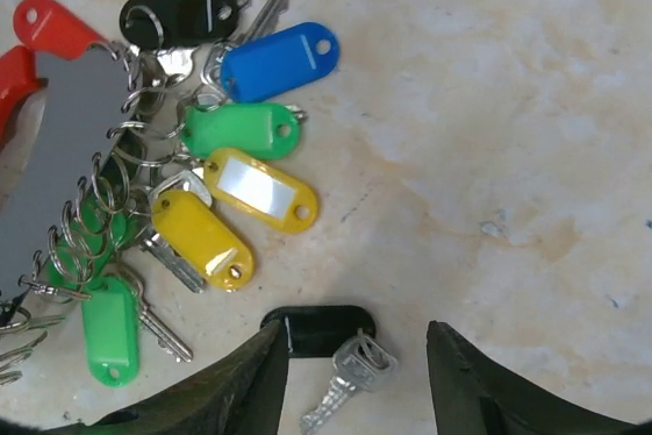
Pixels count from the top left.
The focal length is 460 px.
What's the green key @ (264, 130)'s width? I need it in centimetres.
Approx. 1.8 centimeters
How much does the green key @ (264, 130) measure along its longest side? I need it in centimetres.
Approx. 4.8 centimeters
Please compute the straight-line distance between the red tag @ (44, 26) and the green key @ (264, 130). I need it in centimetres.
Approx. 10.1 centimeters
